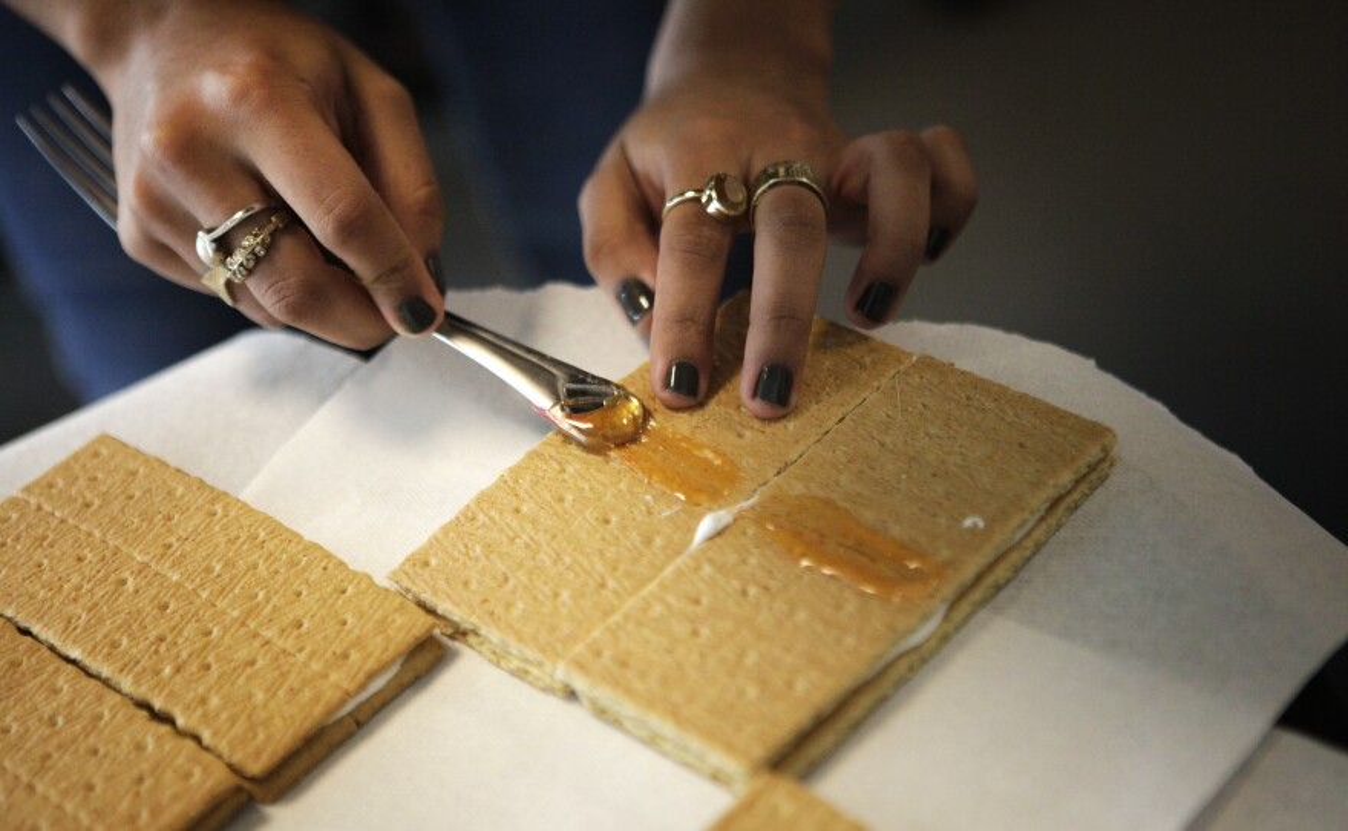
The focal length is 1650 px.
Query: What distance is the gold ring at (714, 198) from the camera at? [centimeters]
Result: 40
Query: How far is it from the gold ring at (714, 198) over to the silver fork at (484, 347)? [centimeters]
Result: 7
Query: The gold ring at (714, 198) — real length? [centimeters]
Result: 2
